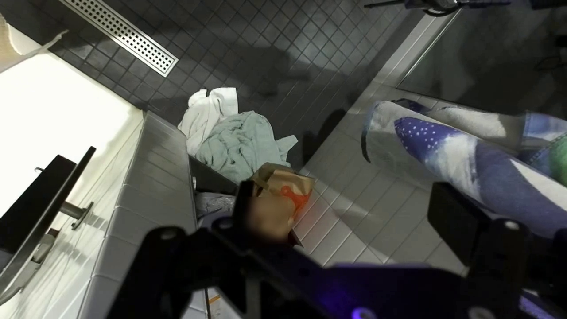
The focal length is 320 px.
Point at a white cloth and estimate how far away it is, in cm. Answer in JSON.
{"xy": [211, 107], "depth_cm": 109.1}
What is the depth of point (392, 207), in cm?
87.4
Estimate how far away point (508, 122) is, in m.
0.65
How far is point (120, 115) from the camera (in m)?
1.06
